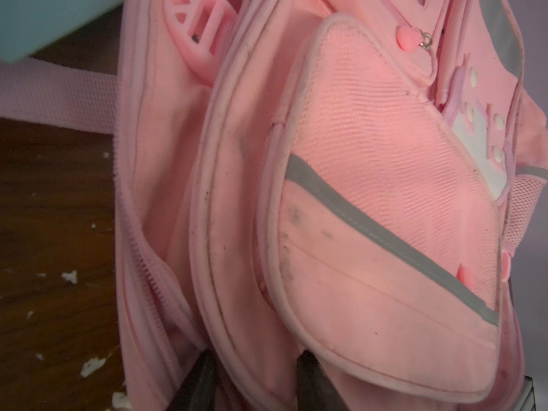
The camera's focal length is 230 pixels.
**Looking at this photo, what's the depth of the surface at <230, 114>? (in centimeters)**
About 8.7 centimeters.

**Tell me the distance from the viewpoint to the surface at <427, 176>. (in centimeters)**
About 15.1 centimeters.

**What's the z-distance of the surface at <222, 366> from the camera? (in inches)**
About 3.3 inches.

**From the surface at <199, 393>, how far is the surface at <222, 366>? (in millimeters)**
About 18 millimeters.

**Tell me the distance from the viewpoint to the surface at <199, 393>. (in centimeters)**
About 6.6 centimeters.

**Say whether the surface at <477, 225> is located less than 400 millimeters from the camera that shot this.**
Yep.

